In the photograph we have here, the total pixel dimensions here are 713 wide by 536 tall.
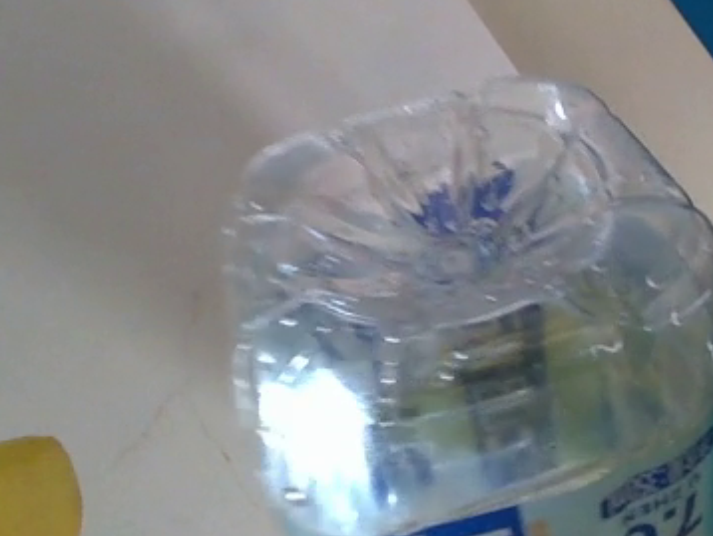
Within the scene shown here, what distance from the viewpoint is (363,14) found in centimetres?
57.5

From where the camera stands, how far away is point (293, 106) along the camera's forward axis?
1.580ft

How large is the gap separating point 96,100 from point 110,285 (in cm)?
10.1

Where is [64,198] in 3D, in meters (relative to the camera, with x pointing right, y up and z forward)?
(-0.129, 0.032, 0.364)

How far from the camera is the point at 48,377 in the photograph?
32.5 cm

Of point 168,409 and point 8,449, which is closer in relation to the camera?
point 8,449

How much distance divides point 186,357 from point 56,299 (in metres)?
0.059

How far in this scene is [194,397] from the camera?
14.07 inches

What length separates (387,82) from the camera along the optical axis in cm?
55.4

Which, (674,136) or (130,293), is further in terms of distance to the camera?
(674,136)

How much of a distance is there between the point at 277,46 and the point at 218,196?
13.5 cm

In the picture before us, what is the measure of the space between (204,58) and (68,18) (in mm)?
75

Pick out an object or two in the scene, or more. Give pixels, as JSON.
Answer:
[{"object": "clear bottle", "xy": [482, 305]}]

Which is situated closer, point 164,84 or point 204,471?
point 204,471

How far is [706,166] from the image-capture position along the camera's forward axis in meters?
0.676

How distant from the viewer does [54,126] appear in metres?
0.378

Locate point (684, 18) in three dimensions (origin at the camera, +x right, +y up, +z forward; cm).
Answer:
(28.9, 21.9, 64.7)

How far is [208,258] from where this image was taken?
1.293 ft
